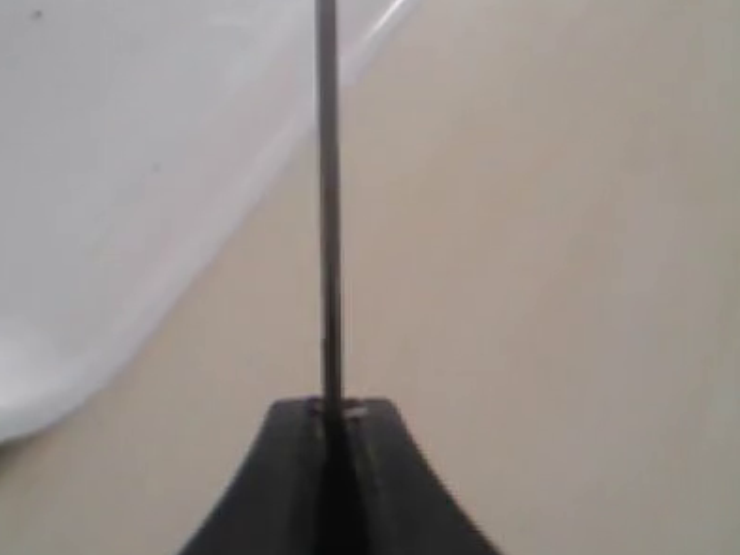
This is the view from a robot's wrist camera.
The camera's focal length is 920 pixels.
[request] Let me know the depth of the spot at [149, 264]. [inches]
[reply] Roughly 6.9 in from the viewpoint.
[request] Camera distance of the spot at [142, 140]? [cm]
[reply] The spot at [142, 140] sits about 17.5 cm away.
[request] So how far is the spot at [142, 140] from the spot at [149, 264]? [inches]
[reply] Roughly 0.9 in in a straight line.
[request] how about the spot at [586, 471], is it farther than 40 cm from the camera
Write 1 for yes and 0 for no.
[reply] 0
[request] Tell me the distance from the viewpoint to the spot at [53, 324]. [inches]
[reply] Around 6.3 in.
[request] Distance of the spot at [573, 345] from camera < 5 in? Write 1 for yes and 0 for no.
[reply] 0
